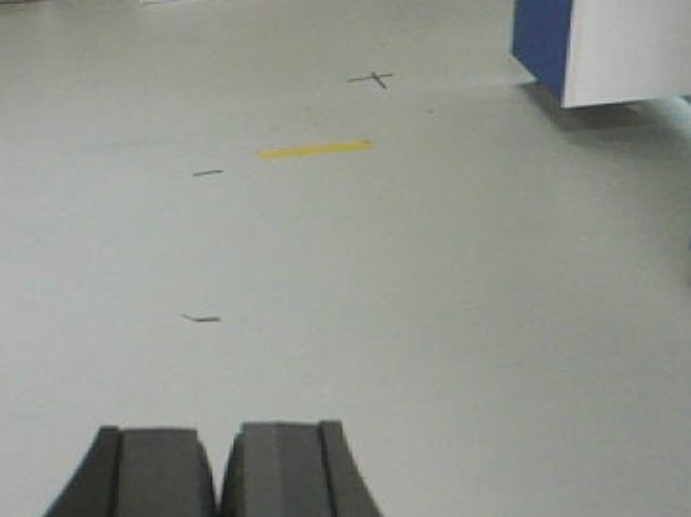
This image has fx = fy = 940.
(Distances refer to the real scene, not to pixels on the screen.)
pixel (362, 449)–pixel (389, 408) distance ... 0.10m.
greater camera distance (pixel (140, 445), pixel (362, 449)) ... Pixel (362, 449).
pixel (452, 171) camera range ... 2.20m.
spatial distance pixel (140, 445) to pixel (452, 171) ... 2.11m.
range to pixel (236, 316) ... 1.71m.
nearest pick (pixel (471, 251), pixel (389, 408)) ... Pixel (389, 408).
